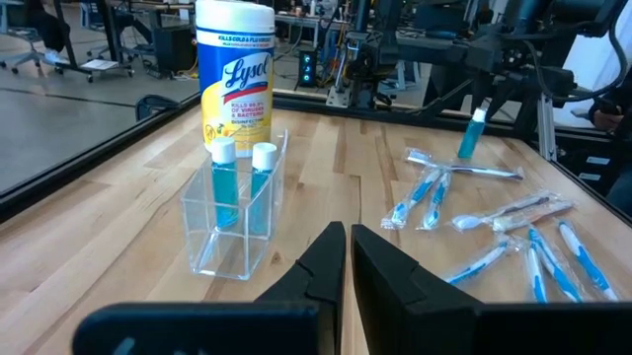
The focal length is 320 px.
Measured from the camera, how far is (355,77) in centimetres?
70.5

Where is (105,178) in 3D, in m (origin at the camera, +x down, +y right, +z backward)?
(-0.002, -0.276, -0.410)

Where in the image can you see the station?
(348,246)

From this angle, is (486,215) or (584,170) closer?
(486,215)

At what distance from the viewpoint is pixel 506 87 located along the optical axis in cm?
52.0

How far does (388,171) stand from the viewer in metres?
0.517

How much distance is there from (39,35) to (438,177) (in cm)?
427.2

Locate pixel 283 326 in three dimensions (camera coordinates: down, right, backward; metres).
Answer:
(0.016, -0.004, -0.035)

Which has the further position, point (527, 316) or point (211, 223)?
point (211, 223)

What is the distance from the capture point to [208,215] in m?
0.291

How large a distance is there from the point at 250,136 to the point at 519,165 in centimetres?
48.8

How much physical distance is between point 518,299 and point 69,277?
0.402m

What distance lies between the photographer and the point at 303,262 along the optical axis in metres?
0.075

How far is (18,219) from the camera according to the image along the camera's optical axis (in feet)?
1.062

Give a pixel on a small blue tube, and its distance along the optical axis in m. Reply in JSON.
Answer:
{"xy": [472, 133], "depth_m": 0.551}

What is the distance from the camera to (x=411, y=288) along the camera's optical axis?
6.3cm

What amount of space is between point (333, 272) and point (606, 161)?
0.926m

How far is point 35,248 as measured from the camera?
0.954 ft

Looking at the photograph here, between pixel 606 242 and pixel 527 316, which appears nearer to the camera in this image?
pixel 527 316
